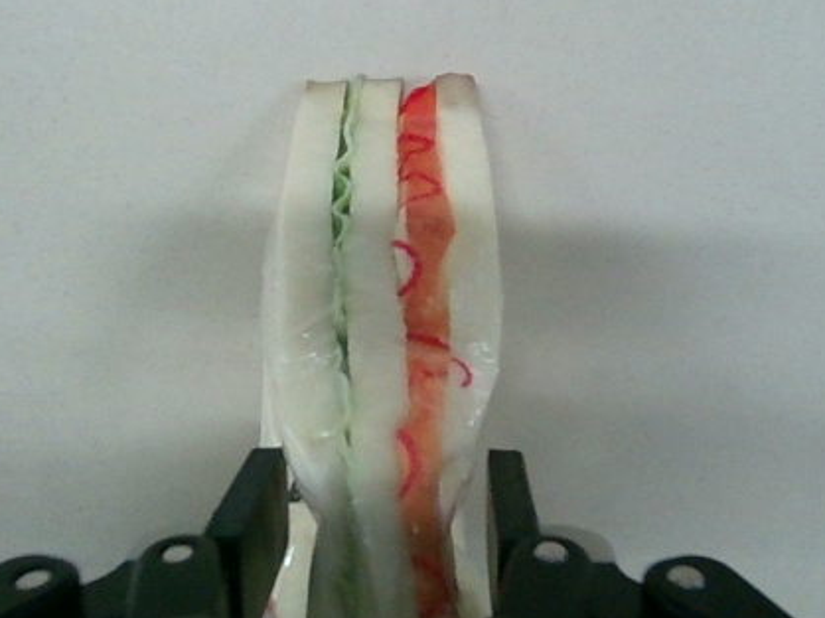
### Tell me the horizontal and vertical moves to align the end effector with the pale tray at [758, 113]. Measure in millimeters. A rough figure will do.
right: 104 millimetres / up: 79 millimetres

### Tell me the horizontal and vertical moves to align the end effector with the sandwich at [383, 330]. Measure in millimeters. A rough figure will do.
left: 1 millimetre / up: 35 millimetres

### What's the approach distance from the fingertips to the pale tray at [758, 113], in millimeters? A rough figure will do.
73 millimetres

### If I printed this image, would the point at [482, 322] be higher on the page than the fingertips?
yes

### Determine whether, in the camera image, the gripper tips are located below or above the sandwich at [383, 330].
below

